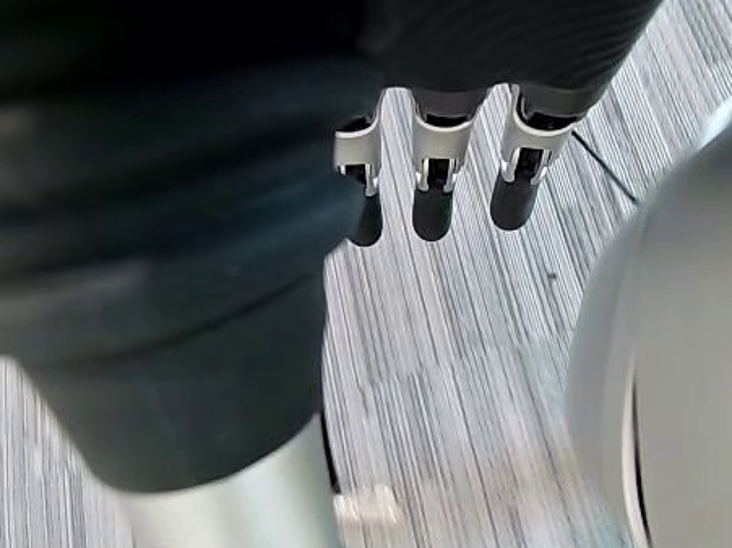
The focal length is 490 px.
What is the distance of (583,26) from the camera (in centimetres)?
6.9

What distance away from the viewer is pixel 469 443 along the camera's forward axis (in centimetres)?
56.9

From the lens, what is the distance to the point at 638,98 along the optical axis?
545 mm

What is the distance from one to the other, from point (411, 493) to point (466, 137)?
1.784 feet

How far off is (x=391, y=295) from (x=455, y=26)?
22.91 inches

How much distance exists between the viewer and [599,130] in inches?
22.01

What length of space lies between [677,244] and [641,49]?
23.39 inches

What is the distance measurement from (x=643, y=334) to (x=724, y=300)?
0.021m

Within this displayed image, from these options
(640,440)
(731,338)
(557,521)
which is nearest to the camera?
(731,338)

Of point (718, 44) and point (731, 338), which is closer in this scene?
point (731, 338)

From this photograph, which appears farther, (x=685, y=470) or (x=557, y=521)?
(x=557, y=521)

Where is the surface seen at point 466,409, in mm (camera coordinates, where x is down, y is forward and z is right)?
(162, 577, 121)

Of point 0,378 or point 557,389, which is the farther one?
point 0,378

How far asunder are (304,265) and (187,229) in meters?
0.016

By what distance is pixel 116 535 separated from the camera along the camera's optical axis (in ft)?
2.580

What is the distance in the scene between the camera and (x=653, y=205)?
10.2 centimetres

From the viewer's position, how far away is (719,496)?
8.4cm

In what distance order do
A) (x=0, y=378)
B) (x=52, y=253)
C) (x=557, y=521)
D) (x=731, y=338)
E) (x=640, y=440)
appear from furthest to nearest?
(x=0, y=378), (x=557, y=521), (x=640, y=440), (x=731, y=338), (x=52, y=253)

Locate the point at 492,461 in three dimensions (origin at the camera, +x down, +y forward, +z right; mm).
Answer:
(215, 554, 146)

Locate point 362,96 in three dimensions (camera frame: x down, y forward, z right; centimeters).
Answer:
(-2.2, 6.2, 0.0)

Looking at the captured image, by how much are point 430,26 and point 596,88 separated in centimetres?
5.0

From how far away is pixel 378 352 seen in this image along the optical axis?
639mm

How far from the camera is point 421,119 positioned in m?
0.130
